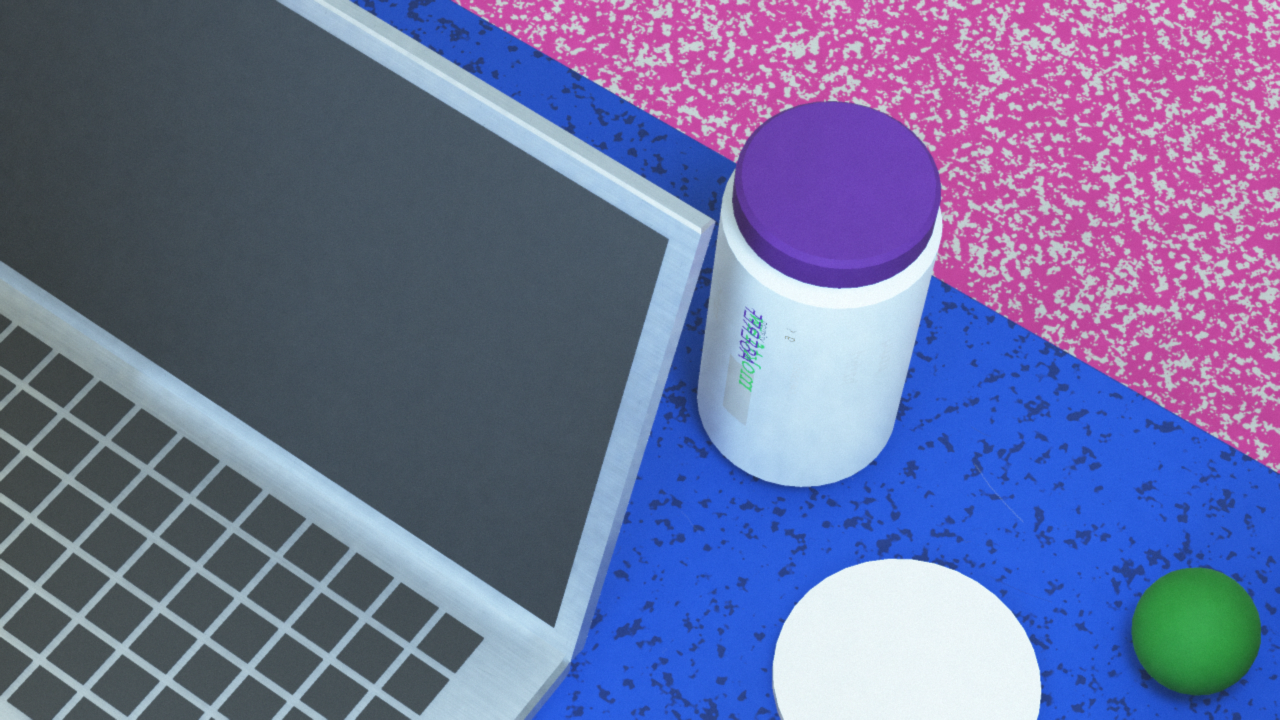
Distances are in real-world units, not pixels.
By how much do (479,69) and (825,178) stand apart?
234 millimetres

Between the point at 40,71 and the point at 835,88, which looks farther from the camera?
the point at 835,88

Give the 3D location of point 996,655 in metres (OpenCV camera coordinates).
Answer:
(0.121, 0.100, 0.940)

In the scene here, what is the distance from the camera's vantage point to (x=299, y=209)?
0.880 metres

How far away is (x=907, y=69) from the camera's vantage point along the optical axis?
2.144m

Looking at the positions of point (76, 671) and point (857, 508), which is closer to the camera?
point (76, 671)

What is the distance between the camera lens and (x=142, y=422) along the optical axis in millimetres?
961

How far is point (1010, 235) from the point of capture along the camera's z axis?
2.064 m

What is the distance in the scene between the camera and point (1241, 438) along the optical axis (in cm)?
197.9

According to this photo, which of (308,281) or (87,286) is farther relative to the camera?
(87,286)

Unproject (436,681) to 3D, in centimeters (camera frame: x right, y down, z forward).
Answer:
(-6.7, 10.6, 91.4)

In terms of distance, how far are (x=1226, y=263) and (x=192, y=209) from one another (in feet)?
4.235

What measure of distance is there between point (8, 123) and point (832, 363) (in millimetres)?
292

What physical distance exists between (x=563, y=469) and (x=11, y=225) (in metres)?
0.233

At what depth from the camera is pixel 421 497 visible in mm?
921

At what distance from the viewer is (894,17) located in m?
2.171

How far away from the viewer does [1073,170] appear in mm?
2100
